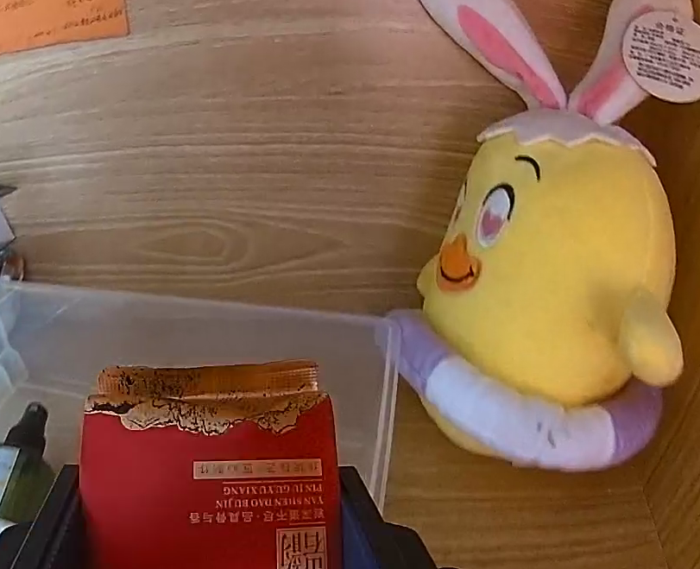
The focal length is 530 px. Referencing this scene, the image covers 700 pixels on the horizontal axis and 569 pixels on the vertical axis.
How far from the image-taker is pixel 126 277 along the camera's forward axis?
372mm

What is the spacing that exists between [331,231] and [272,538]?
11.15 inches

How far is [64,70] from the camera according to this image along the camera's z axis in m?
0.298

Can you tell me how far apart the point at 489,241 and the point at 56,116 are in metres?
0.286

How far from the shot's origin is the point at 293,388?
113 mm

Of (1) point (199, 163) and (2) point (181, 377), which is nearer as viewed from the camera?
(2) point (181, 377)

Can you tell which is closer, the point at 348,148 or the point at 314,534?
the point at 314,534

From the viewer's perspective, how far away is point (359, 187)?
0.349m

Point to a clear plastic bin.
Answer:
(147, 315)

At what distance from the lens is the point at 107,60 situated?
29.8cm

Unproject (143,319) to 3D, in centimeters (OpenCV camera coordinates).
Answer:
(-11.3, 1.9, 27.7)

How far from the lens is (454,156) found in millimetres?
339

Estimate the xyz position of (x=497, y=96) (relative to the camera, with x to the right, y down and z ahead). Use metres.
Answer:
(0.099, -0.119, 0.318)

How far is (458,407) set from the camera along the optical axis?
21.9 centimetres

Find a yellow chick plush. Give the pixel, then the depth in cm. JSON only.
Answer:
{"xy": [552, 285], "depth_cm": 21.6}

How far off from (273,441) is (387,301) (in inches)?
11.38

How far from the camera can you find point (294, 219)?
0.358 meters

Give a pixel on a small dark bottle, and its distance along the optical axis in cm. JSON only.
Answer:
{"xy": [9, 466], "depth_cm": 19.3}

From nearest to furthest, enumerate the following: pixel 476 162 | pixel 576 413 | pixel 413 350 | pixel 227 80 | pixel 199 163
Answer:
pixel 576 413 < pixel 413 350 < pixel 476 162 < pixel 227 80 < pixel 199 163

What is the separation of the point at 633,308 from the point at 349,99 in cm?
20.9
